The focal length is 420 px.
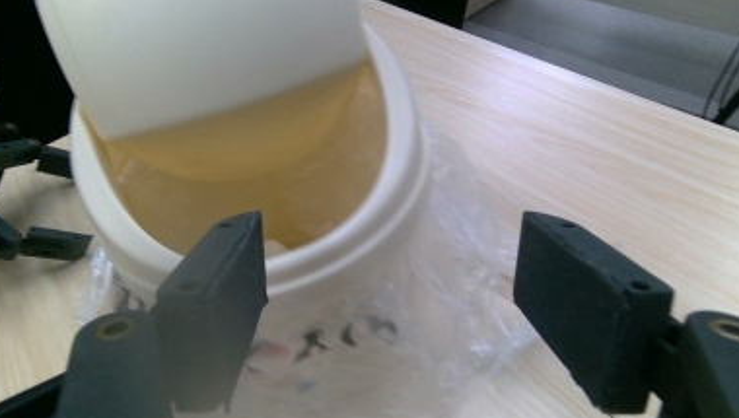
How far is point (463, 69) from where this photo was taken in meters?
0.450

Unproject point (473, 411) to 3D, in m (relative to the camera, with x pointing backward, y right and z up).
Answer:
(-0.231, 0.057, -0.110)

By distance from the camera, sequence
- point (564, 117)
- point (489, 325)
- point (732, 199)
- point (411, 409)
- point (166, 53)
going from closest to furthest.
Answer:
1. point (166, 53)
2. point (411, 409)
3. point (489, 325)
4. point (732, 199)
5. point (564, 117)

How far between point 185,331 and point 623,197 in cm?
33.8

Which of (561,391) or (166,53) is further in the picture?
(561,391)

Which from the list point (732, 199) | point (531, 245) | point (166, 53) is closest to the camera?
point (531, 245)

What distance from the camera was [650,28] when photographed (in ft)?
5.554

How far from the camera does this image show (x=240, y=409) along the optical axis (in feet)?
0.775

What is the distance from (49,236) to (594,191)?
400 mm

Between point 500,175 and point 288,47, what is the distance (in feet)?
0.801

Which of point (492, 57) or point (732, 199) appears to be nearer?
point (732, 199)

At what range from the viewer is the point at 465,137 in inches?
14.94

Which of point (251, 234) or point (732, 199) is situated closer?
point (251, 234)

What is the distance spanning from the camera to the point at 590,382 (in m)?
0.076

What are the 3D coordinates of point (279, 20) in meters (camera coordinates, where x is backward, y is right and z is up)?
(-0.140, -0.030, 0.063)

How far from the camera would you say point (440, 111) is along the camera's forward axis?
15.98 inches

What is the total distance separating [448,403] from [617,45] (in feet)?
5.948

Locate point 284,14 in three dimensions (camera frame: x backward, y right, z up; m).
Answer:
(-0.139, -0.028, 0.065)

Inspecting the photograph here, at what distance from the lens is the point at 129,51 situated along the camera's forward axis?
5.38 inches

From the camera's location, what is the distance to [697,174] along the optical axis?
0.334 m

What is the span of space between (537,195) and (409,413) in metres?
0.190

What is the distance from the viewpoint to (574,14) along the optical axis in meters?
1.806

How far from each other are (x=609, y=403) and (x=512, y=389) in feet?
0.595
